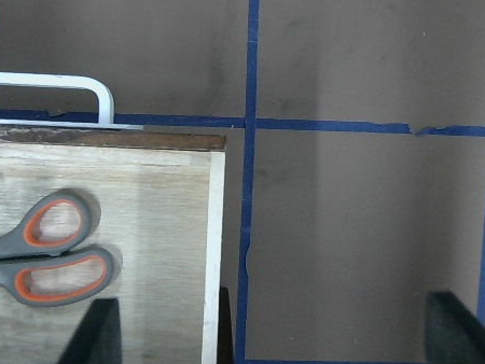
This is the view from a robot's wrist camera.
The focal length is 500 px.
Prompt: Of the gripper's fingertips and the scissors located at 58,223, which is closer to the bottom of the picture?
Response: the gripper's fingertips

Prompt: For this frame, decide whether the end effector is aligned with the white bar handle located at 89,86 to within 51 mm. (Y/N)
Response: N

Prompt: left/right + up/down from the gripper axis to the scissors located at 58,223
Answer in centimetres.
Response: left 13.8 cm; down 3.3 cm

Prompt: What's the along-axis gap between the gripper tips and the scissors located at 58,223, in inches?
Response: about 7.8 in

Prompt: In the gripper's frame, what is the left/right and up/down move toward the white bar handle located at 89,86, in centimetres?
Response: left 10.6 cm; up 6.6 cm

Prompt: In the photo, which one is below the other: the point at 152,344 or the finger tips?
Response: the point at 152,344

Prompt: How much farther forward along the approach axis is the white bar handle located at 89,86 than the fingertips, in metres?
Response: about 0.176 m

